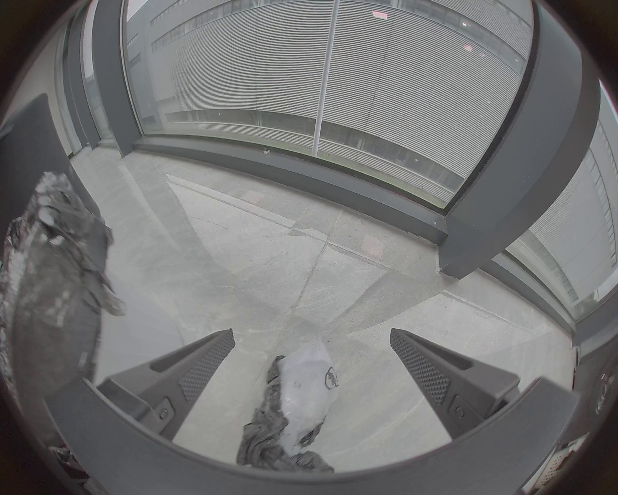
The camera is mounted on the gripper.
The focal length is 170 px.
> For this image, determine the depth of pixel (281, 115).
Its depth is about 0.343 metres.
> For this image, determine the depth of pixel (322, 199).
Its depth is about 0.368 metres.
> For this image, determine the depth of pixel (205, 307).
Its depth is about 0.232 metres.
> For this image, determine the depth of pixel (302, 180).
Its depth is about 0.364 metres.
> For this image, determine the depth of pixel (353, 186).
Its depth is about 0.345 metres.
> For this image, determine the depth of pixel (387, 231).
Its depth is about 0.335 metres.
